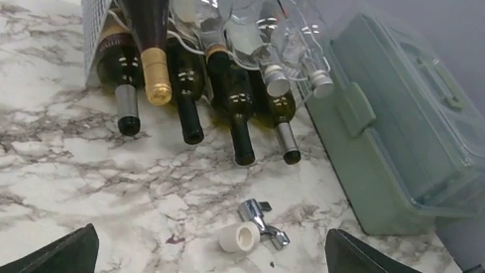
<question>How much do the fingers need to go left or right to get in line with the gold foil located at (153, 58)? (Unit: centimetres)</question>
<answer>Left: 8 cm.</answer>
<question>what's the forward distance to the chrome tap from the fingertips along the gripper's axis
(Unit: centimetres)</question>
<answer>25 cm.</answer>
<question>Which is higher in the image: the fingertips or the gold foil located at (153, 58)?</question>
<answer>The gold foil located at (153, 58).</answer>
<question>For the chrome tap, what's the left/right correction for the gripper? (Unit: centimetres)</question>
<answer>Right: 4 cm.</answer>
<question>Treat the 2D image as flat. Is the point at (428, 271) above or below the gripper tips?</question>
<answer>Below.</answer>
